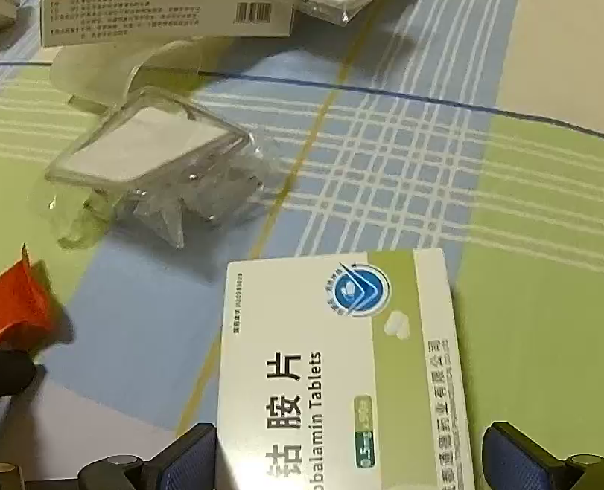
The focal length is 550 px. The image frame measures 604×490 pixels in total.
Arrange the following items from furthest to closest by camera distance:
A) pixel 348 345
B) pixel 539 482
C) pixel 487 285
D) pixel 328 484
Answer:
1. pixel 487 285
2. pixel 348 345
3. pixel 328 484
4. pixel 539 482

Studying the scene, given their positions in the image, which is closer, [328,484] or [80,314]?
[328,484]

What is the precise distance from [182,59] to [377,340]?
0.216 meters

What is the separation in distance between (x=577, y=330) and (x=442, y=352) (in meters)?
0.074

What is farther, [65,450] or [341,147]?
[341,147]

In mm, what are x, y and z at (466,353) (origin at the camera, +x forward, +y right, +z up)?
(178, 55, -36)

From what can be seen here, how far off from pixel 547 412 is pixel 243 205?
140 mm

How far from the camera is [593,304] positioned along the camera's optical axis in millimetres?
180

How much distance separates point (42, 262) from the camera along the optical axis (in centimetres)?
22.9

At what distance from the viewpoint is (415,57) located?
265 mm

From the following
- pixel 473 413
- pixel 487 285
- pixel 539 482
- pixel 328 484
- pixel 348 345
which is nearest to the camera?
pixel 539 482

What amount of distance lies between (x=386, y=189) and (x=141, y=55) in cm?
13.8

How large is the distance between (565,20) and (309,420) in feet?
0.873

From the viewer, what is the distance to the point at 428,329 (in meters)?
0.138

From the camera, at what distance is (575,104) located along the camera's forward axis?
23.5 centimetres

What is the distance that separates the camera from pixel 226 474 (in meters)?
0.124

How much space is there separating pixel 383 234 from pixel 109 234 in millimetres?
115

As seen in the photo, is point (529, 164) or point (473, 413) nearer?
point (473, 413)

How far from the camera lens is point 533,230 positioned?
201mm

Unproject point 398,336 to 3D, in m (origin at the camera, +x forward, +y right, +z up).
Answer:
(0.138, 0.024, -0.023)

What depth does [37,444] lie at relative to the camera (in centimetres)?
18.1

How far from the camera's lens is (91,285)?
0.710ft

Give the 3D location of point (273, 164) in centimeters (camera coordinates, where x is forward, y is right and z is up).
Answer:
(23.8, -1.2, 3.4)
